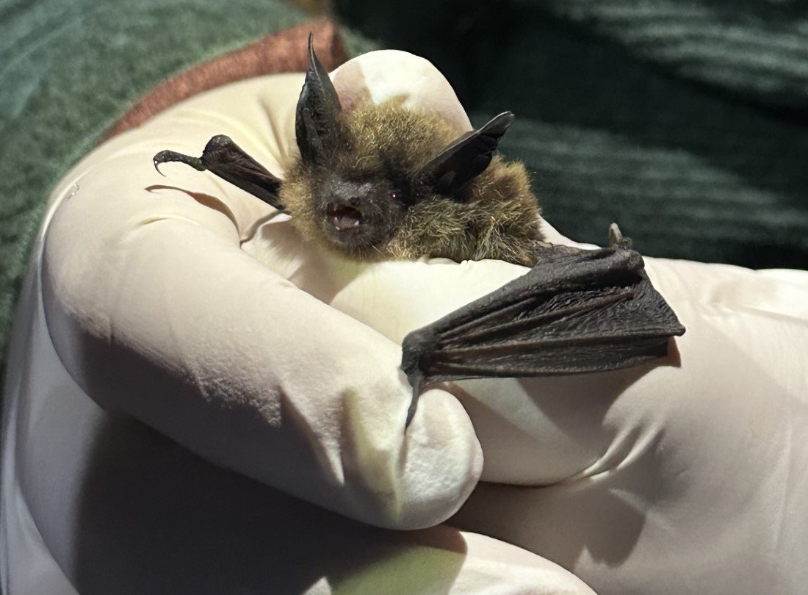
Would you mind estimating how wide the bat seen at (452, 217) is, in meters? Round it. I'd estimate 0.04 meters.
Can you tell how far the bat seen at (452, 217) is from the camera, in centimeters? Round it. Roughly 12 centimeters from the viewpoint.
